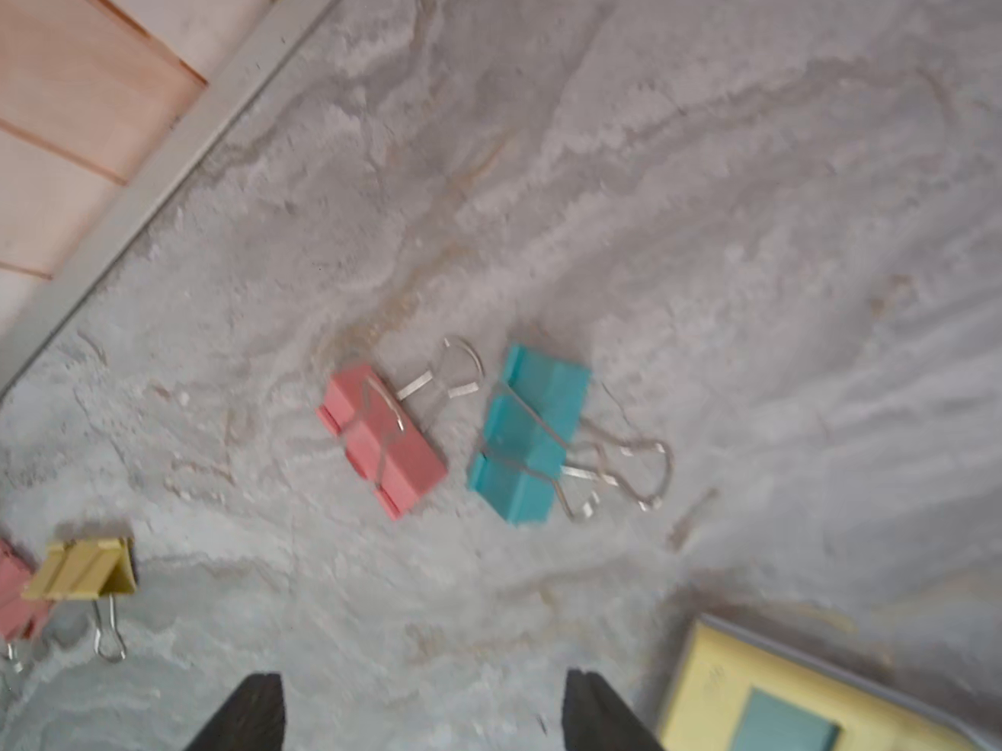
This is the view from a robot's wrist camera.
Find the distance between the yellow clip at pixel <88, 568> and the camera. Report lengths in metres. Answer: 0.235 m from the camera.
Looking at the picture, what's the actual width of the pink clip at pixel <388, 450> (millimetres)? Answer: I'd put it at 29 mm.
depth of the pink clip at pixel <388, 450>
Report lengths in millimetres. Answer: About 180 mm from the camera.
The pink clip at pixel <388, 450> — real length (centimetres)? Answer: I'd put the pink clip at pixel <388, 450> at 5.0 cm.
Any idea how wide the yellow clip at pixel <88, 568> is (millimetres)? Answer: Probably around 28 mm.
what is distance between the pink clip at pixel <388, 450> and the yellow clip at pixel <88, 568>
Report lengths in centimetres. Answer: Around 16.2 cm, point to point.
